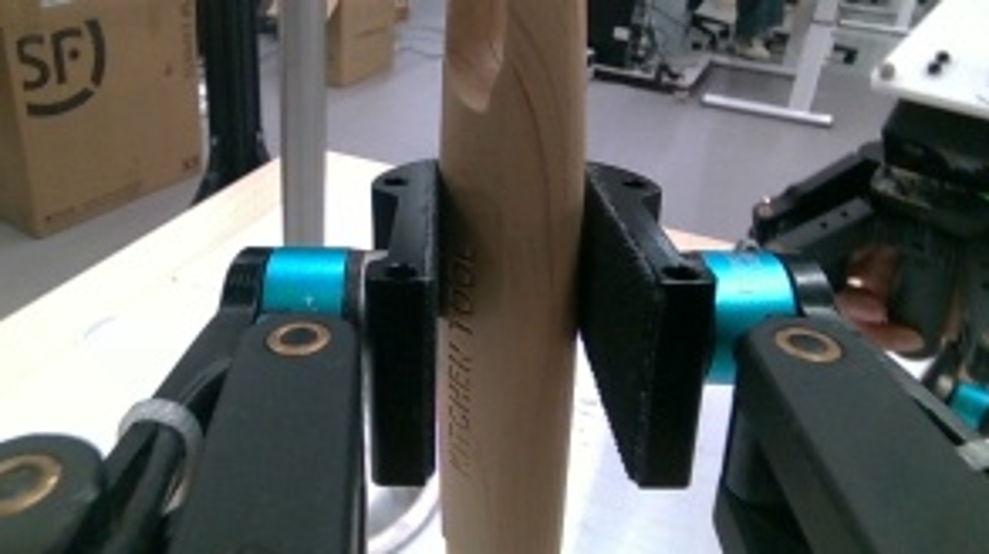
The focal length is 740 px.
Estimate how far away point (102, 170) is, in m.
1.871
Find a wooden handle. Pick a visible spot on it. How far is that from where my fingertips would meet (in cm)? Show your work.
Where the fingertips would meet: pixel (501, 237), depth ≈ 11.4 cm
Wooden handle: pixel (511, 123), depth ≈ 8.8 cm
Ahead = object depth - fingertip depth = 8.8 - 11.4 = -2.6 cm
Right of the fingertips ≈ -0.1 cm
Down from the fingertips ≈ -1.5 cm
Distance = sqrt(ahead^2 + right^2 + down^2) = sqrt((-2.6)^2 + (-0.1)^2 + (-1.5)^2) = 3.0 cm
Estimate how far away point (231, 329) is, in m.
0.077
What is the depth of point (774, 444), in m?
0.063
